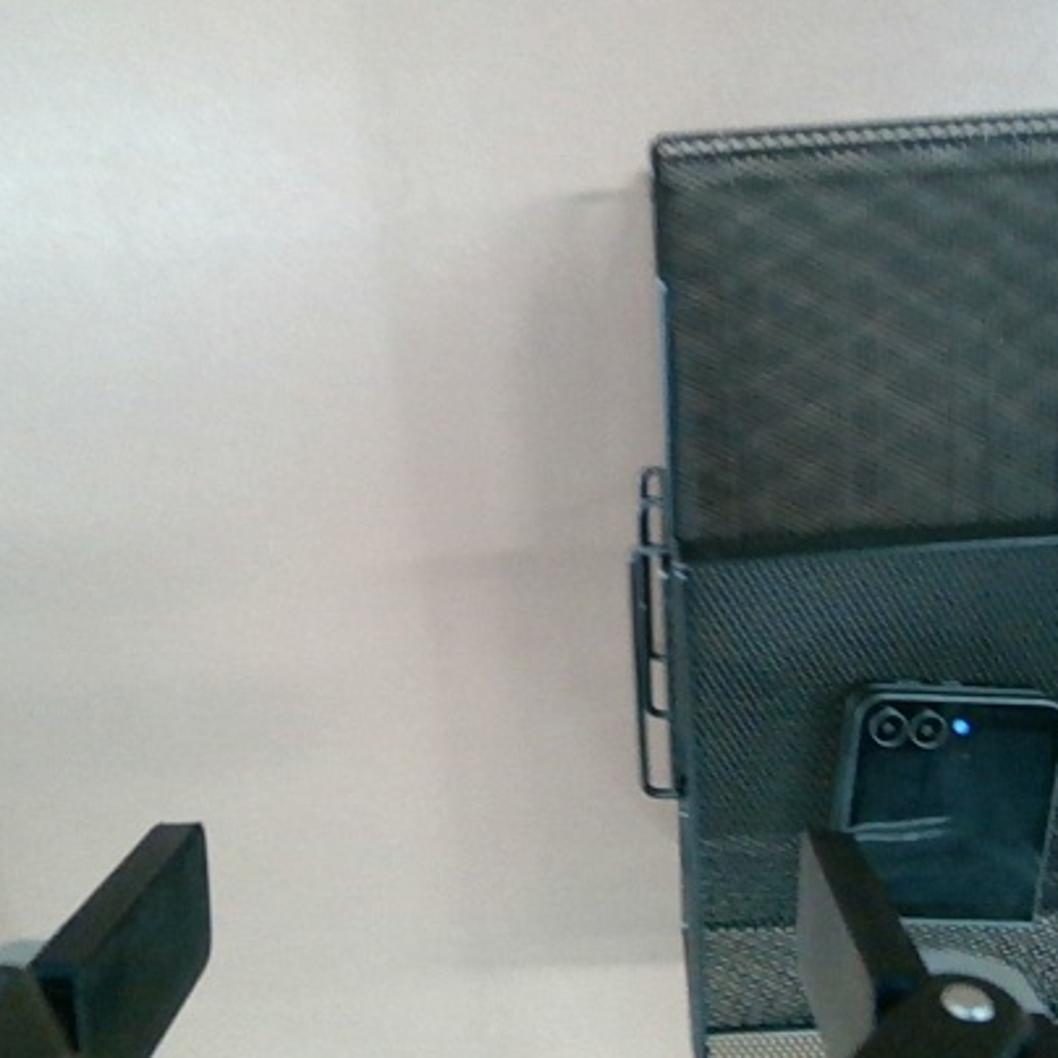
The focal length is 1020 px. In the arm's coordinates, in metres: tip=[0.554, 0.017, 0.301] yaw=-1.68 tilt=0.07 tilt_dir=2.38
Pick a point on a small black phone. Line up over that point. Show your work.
Small black phone: pixel (949, 771)
Spot straight below the gripper: (577, 505)
Error right in the picture ≈ 0.138 m
Error up in the picture ≈ -0.079 m
Picture right, in the arm's axes = (cos(yaw), sin(yaw)) = (cos(-1.68), sin(-1.68)) = (-0.109, -0.994)
Picture up, in the arm's axes = (-sin(yaw), cos(yaw)) = (0.994, -0.109)
Move = error right × picture right + error up × picture up = 0.138 × (-0.109, -0.994) + (-0.079) × (0.994, -0.109) = (-0.094, -0.129) m
Goal = tip + move = (0.554, 0.017) + (-0.094, -0.129) = (0.460, -0.112) m
Length of the move = √((-0.094)² + (-0.129)²) = 0.160 m
Lined up before moving (within 0.02 m)? 0.160 ≥ 0.02, so no
